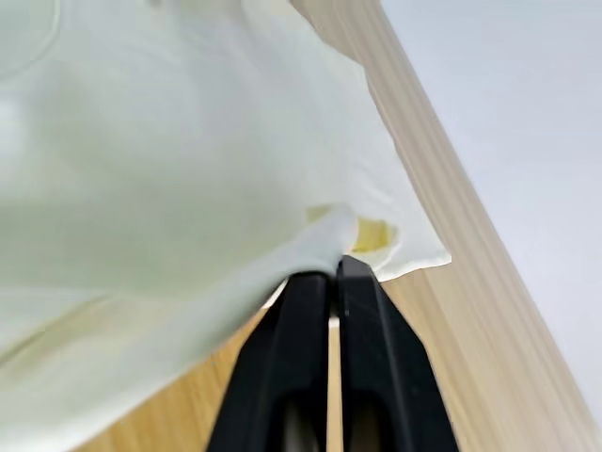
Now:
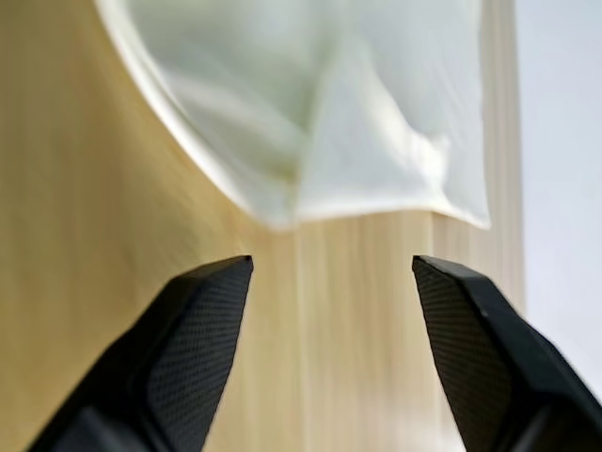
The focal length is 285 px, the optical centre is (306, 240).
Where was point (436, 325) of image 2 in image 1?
on the gripper
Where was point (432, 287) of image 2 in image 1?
on the gripper
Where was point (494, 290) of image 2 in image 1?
on the gripper
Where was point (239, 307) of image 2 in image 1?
on the gripper
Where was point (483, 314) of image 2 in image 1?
on the gripper
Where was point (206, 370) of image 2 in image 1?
on the gripper
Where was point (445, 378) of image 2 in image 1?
on the gripper
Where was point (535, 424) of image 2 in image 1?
on the gripper
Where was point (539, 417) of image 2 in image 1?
on the gripper
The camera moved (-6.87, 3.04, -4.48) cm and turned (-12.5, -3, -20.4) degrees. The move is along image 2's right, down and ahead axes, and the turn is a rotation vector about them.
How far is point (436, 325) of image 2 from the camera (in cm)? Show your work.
Same point in image 1: it moves with the camera, so can't triangulate
Depth by eye ≈ 8.2 cm
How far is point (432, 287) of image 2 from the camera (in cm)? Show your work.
Same point in image 1: it moves with the camera, so can't triangulate
Depth by eye ≈ 8.4 cm
